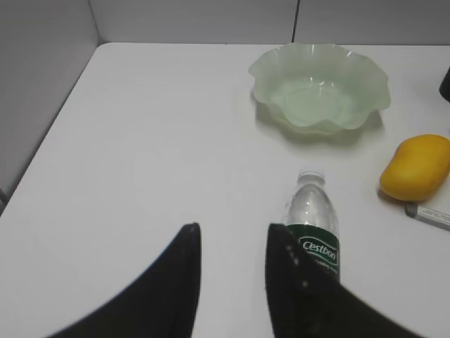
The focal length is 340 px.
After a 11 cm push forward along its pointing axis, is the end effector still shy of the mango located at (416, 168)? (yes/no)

yes

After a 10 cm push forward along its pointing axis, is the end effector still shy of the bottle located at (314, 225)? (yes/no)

yes

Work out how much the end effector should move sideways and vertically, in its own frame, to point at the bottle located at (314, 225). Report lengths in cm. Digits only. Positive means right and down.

[+8.7, +11.6]

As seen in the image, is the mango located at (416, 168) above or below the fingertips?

above

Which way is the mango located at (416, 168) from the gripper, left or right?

right

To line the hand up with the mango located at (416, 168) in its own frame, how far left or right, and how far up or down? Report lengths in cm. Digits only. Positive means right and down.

[+21.7, +8.2]

